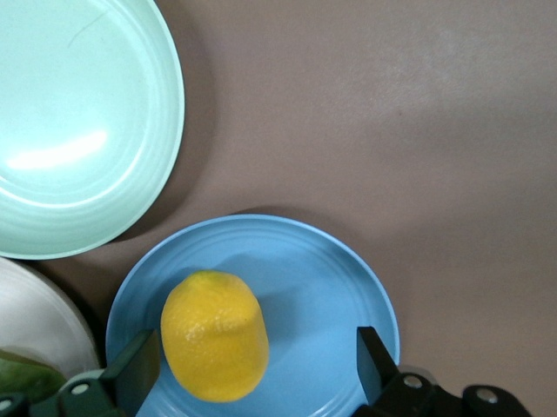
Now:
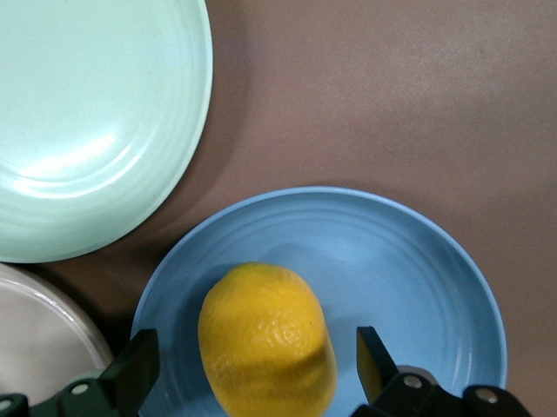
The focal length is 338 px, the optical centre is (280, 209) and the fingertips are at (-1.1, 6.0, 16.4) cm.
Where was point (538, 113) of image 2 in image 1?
[441, 165]
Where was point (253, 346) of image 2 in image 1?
[200, 334]
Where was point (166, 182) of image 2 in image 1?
[146, 199]
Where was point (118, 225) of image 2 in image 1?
[103, 233]
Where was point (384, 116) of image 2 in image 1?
[322, 158]
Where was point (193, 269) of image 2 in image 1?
[162, 270]
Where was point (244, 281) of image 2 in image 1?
[198, 285]
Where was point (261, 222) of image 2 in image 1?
[218, 237]
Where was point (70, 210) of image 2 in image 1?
[62, 216]
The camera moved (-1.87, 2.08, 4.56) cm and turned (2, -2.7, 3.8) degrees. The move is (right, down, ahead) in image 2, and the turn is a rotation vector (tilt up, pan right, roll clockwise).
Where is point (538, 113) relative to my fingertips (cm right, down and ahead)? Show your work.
In image 1: (441, 165)
Lens distortion: small
Corrected for the turn = (441, 165) rotated by (-2, 2.7, -3.8) degrees = (457, 165)
Shift in x = 457 − 538 = -81 px
Pixels from centre = 457 − 280 = 177 px
Depth = (focal length × move right − pixels from centre × move ahead) / shift = (338 × (-1.87) − 177 × 4.56) / (-81) = (-632.06 − 807.12) / (-81) = -1439.18 / (-81) = 17.8 cm
Right of the camera ≈ 13.7 cm
Down from the camera ≈ -5.2 cm
Offset = (right, down, depth) − fingertips = (13.7, -5.2, 17.8) − (-1.1, 6.0, 16.4) = (14.8, -11.2, 1.4) cm
Is that point where the fingertips would close? no
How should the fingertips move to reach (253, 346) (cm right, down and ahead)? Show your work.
In image 1: (200, 334)
Lens distortion: small
Corrected for the turn = (200, 334) rotated by (-2, 2.7, -3.8) degrees = (224, 351)
Shift in x = 224 − 253 = -29 px
Pixels from centre = 224 − 280 = -56 px
Depth = (focal length × move right − pixels from centre × move ahead) / shift = (338 × (-1.87) − (-56) × 4.56) / (-29) = (-632.06 − (-255.36)) / (-29) = -376.7 / (-29) = 13.0 cm
Right of the camera = (x − centre x) × depth / focal length = (253 − 280) × 13.0 / 338 = -1.0 cm
Down from the camera = (y − centre y) × depth / focal length = (346 − 209) × 13.0 / 338 = 5.3 cm
Offset = (right, down, depth) − fingertips = (-1.0, 5.3, 13.0) − (-1.1, 6.0, 16.4) = (0.1, -0.7, -3.4) cm
Is that point where the fingertips would close? maybe
